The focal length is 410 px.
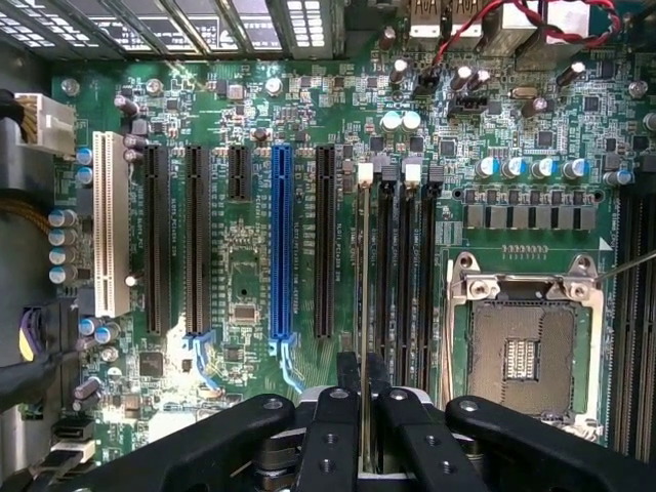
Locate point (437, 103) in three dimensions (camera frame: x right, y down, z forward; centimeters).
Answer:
(5.2, -7.0, 19.0)

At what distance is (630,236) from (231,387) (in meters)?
0.20

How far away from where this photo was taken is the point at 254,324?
0.20 m

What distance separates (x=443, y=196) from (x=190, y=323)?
5.26 inches

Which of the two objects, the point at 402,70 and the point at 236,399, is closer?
the point at 402,70

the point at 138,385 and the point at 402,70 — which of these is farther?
the point at 138,385

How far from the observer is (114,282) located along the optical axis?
18.4 centimetres

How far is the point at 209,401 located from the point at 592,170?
21.6 cm

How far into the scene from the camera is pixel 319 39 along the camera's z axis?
0.17 metres

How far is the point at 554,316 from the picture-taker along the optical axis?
0.626 ft

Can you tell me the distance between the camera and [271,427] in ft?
0.31

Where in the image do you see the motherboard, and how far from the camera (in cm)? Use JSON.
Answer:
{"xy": [246, 298], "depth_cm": 19.8}

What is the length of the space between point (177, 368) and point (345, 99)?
15.5 cm

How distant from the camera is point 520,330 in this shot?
191mm

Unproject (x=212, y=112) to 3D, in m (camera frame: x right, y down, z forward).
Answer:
(-0.055, -0.067, 0.193)

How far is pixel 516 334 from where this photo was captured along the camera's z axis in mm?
191

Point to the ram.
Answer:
(364, 277)

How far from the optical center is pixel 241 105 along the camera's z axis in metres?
0.19
